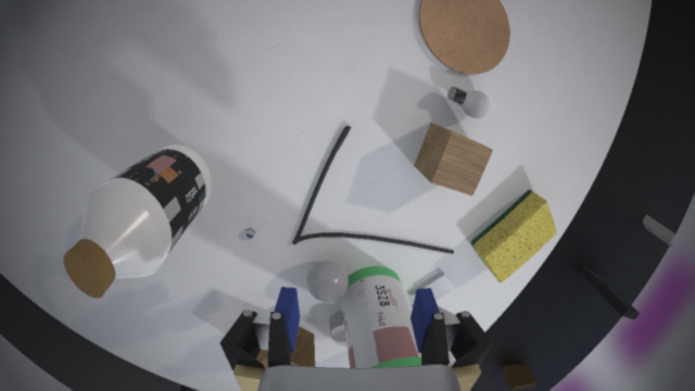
Query: Is the nut at (248,236) nearer to the point the photo was taken from than the cube at (452,160)?
Result: no
Query: Which is further off, the bottle at (378,320) or the cylinder at (337,327)?
Result: cylinder
Query: Tell me the distance from the viewpoint to the plug at (438,286). In millimetres, please. No need to be exact. Number only.
Result: 291
